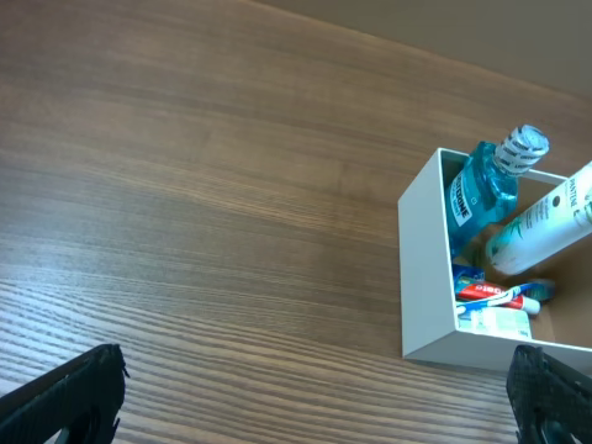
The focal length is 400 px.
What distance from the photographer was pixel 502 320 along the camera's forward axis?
0.391m

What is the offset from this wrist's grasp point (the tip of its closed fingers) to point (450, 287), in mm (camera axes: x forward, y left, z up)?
(220, -120, -19)

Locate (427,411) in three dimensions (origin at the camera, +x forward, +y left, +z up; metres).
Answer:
(0.359, -0.121, -0.174)

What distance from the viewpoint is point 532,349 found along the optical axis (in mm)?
84

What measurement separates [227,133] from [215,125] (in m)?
0.019

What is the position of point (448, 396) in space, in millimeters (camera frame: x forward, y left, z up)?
(369, -145, -165)

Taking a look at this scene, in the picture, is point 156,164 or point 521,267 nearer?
point 521,267

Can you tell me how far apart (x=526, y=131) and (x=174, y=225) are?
330mm

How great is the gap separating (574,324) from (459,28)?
0.460 metres

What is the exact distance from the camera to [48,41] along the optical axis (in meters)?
0.500

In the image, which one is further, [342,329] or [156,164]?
[156,164]

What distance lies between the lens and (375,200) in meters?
0.469

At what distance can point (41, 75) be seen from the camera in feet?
1.548

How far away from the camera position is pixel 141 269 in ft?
1.243

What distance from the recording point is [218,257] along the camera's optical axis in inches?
15.70

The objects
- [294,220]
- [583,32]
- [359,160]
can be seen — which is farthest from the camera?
[583,32]

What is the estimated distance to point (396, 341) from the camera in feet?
1.271

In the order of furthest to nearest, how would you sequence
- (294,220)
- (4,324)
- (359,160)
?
1. (359,160)
2. (294,220)
3. (4,324)

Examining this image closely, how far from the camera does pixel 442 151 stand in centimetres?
38.9

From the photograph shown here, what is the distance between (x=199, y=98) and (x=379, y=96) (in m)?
0.247

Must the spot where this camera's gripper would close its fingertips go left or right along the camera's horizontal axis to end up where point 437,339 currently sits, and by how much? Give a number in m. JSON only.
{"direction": "right", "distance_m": 0.112}

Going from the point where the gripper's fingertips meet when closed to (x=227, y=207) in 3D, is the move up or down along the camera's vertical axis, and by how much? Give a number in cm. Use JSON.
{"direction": "up", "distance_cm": 4.9}

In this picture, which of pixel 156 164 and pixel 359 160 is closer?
pixel 156 164

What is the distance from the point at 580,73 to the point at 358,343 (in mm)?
606

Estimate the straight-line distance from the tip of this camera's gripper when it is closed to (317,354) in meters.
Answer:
0.287

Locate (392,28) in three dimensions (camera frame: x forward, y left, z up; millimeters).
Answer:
(625, -154, 306)

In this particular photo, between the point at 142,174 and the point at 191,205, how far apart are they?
63 mm
